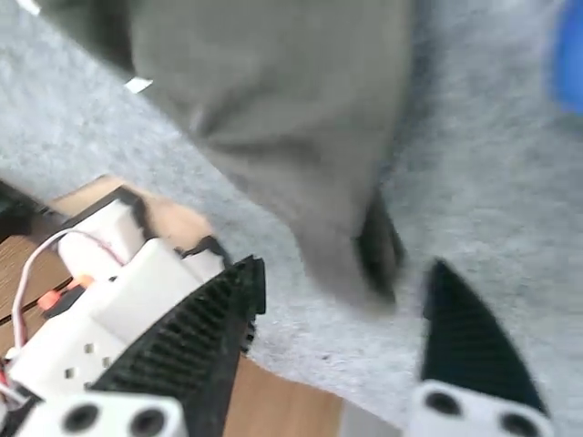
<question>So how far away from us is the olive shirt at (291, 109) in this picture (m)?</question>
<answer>About 0.152 meters.</answer>
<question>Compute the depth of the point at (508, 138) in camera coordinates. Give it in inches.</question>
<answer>The depth is 5.4 inches.</answer>
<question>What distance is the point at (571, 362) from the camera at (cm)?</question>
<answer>Its depth is about 18.8 centimeters.</answer>
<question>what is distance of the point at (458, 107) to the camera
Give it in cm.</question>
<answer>Close to 13.5 centimeters.</answer>
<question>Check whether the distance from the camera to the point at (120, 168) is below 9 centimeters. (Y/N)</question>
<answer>N.</answer>
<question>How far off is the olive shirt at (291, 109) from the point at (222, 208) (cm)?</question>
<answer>It comes to 6.7 centimeters.</answer>
